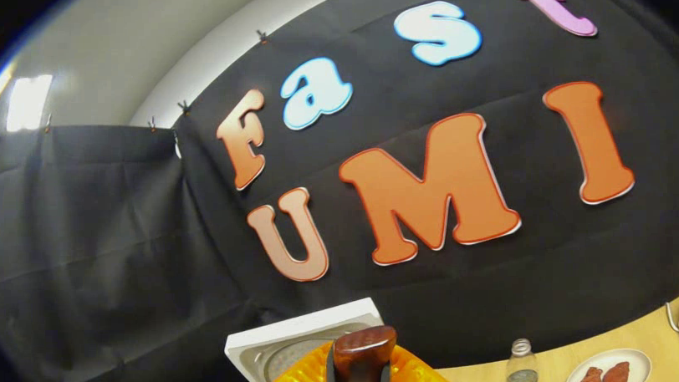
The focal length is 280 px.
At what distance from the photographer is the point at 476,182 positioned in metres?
0.54

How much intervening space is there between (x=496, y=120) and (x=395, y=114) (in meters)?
0.24

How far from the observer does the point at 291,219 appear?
31.29 inches

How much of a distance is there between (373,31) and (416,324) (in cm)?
92.3

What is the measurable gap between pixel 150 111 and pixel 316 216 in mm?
1357

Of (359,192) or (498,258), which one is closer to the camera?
(498,258)

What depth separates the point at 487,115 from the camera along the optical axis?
0.52 metres

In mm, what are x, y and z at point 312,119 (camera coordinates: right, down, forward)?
(-77, -227, 733)

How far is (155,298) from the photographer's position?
662mm

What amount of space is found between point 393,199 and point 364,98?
0.30 m

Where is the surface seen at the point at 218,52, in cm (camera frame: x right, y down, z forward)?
(-55.9, -74.4, 100.0)

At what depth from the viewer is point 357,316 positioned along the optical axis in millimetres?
324

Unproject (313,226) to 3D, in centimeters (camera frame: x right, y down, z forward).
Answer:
(-7.4, 11.4, 74.9)

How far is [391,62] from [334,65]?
167 millimetres

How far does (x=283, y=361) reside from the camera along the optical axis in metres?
0.31

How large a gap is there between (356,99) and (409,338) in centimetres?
74.8

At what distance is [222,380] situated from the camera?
61.9cm

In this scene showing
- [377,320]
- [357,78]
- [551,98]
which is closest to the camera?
[377,320]

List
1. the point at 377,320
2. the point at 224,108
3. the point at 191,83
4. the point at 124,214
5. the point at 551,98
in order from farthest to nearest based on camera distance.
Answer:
1. the point at 191,83
2. the point at 224,108
3. the point at 124,214
4. the point at 551,98
5. the point at 377,320

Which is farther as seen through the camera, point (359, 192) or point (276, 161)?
point (276, 161)

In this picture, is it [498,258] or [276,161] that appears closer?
[498,258]

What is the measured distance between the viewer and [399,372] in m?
0.09

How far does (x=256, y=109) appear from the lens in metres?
0.84
